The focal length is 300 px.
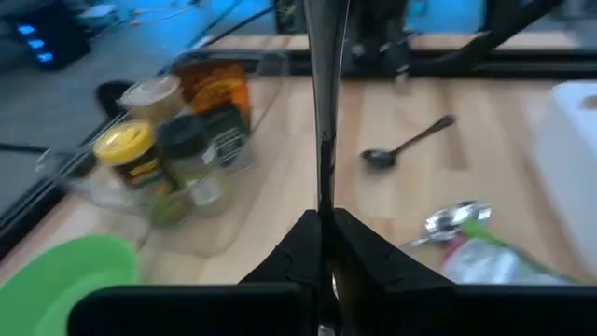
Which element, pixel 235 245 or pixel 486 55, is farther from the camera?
pixel 486 55

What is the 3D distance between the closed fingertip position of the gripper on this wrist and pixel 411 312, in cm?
6.5

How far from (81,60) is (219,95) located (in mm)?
3560

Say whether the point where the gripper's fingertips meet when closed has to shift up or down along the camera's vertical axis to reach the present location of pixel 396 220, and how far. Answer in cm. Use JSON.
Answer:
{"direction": "down", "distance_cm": 3.2}

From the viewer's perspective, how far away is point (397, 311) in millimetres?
50

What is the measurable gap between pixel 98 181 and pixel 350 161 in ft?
1.096

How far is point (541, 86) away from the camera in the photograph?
17.90 inches

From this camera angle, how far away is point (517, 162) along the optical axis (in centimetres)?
35.1

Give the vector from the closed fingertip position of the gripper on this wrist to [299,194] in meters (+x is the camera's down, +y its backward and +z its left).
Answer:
(0.008, -0.240, 0.011)

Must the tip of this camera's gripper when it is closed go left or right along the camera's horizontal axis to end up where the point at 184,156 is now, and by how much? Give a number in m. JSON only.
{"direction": "left", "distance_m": 0.115}

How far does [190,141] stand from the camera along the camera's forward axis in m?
0.268

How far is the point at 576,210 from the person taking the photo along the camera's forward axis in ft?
0.844

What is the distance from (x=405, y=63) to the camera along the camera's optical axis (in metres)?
0.494

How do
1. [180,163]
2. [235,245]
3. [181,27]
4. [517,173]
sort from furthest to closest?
[181,27] → [517,173] → [235,245] → [180,163]

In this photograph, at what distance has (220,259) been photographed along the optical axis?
0.980ft

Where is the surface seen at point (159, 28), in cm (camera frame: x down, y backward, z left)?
(-166.3, -349.7, 163.7)

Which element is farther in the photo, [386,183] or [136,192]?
[386,183]

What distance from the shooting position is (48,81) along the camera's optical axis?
2741mm

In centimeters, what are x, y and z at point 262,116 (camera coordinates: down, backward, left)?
(-8.5, -47.1, 5.9)

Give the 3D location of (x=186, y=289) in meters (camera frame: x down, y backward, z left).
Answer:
(0.014, -0.035, 0.013)

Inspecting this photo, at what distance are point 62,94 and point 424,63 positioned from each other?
3065 millimetres

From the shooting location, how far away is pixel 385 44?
0.495 meters

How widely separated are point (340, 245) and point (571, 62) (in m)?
0.598

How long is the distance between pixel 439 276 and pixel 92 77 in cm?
340.9

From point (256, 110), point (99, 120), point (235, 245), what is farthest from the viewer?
point (99, 120)

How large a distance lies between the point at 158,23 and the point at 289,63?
12.602 ft

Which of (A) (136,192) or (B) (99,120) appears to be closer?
(A) (136,192)
